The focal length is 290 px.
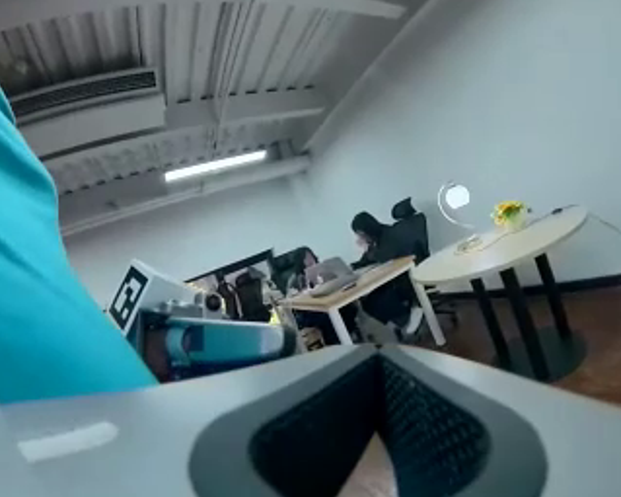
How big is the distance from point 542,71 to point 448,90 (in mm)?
847

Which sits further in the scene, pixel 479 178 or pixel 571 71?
pixel 479 178

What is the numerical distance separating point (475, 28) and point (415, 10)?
662mm

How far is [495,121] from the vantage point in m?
1.791

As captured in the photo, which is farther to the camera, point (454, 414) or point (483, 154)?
point (483, 154)

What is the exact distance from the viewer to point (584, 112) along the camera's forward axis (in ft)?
3.895

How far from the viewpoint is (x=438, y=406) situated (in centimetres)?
7.7

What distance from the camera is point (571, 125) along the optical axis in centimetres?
130.2

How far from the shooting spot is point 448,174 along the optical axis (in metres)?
2.359

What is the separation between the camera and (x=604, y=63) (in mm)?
951

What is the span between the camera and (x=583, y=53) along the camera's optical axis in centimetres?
103.9

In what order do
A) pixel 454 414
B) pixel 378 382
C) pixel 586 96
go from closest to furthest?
pixel 454 414 < pixel 378 382 < pixel 586 96

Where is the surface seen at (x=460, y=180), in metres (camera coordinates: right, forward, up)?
(1.286, 2.262, 0.568)

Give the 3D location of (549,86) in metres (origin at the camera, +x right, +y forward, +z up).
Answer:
(1.555, 1.325, 1.036)

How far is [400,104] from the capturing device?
261.7 cm

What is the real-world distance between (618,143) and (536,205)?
731mm

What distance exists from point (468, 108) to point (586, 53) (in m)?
1.022

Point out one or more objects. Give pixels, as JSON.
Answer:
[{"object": "lamp", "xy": [458, 197]}]
